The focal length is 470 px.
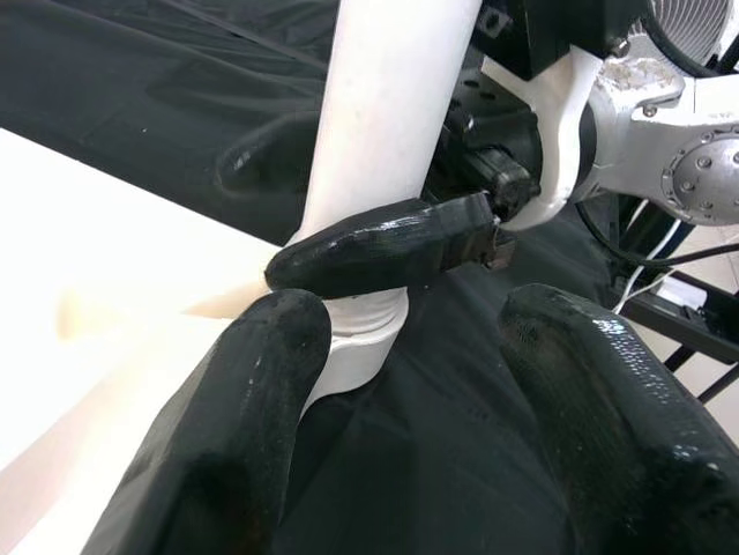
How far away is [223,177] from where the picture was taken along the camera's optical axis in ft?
0.54

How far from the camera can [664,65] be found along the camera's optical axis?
198 millimetres

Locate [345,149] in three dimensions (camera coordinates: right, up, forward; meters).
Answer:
(-0.007, 0.035, 0.131)

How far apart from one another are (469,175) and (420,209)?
0.112 feet

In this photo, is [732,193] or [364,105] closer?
[364,105]

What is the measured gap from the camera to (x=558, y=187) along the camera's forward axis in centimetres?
15.8

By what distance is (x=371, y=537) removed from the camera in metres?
0.15

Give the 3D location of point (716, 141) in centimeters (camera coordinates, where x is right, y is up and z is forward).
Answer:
(14.3, 5.5, 18.9)

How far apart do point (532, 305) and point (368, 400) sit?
0.12 metres

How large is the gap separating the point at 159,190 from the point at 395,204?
0.18 meters

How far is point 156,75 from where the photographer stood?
358 mm

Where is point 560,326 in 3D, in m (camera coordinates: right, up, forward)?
(0.031, -0.009, 0.075)

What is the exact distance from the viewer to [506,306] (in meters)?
0.10

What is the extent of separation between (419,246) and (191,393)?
3.02 inches

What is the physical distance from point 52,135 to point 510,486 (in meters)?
0.31

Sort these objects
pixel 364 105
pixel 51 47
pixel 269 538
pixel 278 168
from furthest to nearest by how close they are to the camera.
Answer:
pixel 51 47
pixel 278 168
pixel 364 105
pixel 269 538

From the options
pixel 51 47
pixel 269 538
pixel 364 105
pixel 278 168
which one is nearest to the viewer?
pixel 269 538

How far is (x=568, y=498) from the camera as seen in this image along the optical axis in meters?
0.07

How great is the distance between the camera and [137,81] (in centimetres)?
34.5

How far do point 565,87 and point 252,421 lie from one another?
0.445ft

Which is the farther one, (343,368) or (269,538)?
(343,368)

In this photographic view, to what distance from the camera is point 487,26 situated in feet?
0.46
